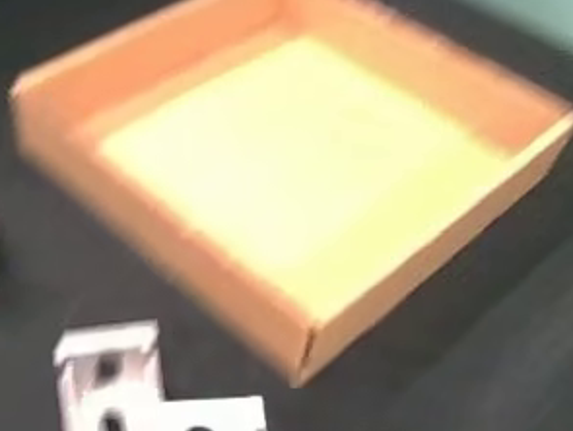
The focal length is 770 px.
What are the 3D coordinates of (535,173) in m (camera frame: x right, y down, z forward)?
(0.123, -0.021, 0.410)

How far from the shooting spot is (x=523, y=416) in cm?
32.4

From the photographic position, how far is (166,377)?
12.15 inches

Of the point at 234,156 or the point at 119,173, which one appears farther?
the point at 234,156

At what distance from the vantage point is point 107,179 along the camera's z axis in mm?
343

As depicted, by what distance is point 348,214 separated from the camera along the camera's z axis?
390 mm

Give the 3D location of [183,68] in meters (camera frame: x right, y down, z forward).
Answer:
(-0.062, -0.088, 0.457)

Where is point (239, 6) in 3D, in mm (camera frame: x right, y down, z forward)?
(-29, -127, 472)

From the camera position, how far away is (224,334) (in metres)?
0.33

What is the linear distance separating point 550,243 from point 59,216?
241mm

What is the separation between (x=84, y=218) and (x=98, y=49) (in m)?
0.10

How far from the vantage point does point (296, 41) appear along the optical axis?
49.3 centimetres

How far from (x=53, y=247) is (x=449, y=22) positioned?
318mm

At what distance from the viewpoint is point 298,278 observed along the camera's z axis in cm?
35.5

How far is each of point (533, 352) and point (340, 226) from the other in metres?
0.10

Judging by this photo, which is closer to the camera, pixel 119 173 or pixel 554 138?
pixel 119 173

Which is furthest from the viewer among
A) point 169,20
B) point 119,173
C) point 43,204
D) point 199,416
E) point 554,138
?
point 169,20

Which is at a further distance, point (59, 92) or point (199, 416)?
point (59, 92)

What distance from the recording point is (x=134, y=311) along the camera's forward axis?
32.9cm

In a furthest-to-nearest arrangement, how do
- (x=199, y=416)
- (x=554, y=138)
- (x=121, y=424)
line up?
1. (x=554, y=138)
2. (x=121, y=424)
3. (x=199, y=416)

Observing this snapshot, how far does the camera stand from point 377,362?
0.33 meters

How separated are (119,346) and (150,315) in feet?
0.20

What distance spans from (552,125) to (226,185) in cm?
16.9
